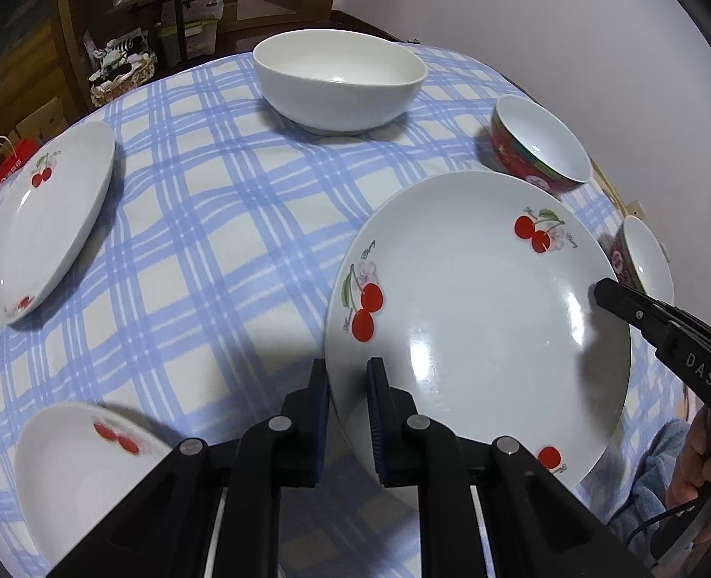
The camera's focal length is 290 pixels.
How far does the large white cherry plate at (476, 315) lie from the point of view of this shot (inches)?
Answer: The large white cherry plate at (476, 315) sits about 5.9 in away.
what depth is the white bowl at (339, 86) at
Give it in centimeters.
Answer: The camera is 14.3 cm from the white bowl at (339, 86).
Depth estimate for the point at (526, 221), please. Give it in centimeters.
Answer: 15.6 cm from the camera.
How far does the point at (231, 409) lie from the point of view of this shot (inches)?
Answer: Its depth is about 4.9 in.
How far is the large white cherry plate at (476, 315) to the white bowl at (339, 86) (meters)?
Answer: About 0.154 m, straight-line.
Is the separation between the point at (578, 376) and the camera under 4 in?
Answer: no
